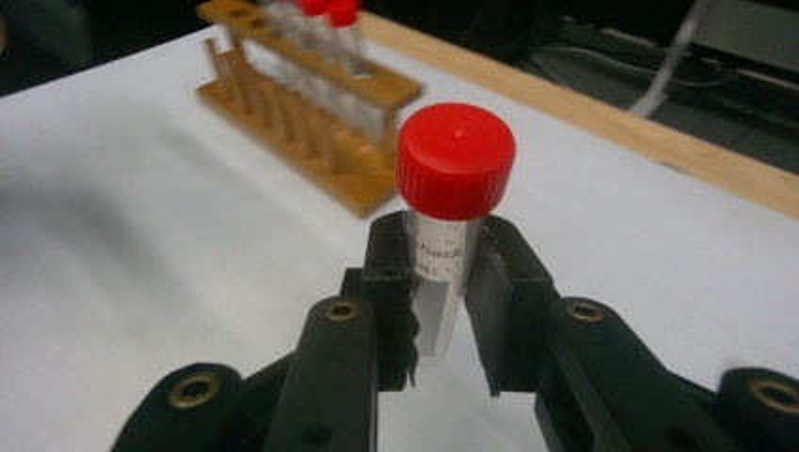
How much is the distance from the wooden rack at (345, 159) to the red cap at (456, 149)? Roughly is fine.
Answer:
I'd say 28cm.
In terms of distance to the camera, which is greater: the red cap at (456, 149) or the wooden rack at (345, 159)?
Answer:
The wooden rack is further.
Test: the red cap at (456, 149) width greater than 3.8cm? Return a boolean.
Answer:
False
